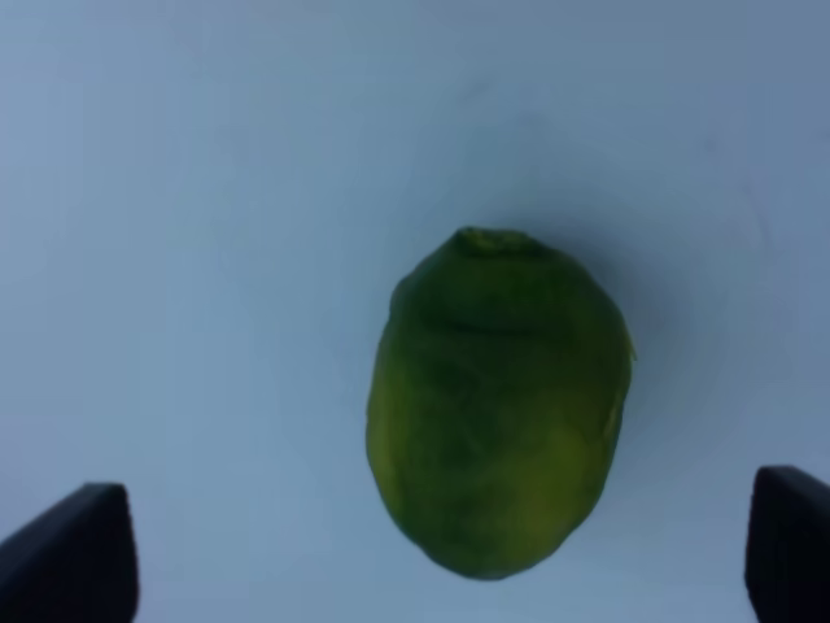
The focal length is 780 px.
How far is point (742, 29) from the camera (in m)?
0.204
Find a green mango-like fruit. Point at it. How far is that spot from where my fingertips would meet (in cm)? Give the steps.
Where the fingertips would meet: at (443, 517), depth ≈ 12.0 cm
Green mango-like fruit: at (499, 383), depth ≈ 16.5 cm
Ahead = object depth − fingertip depth = 16.5 − 12.0 = 4.5 cm
Right of the fingertips ≈ 1.4 cm
Down from the fingertips ≈ -1.7 cm
Total distance = √(ahead² + right² + down²) = √(4.5² + 1.4² + (-1.7)²) = 5.0 cm
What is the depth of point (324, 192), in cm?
22.3
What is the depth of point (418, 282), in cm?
17.8
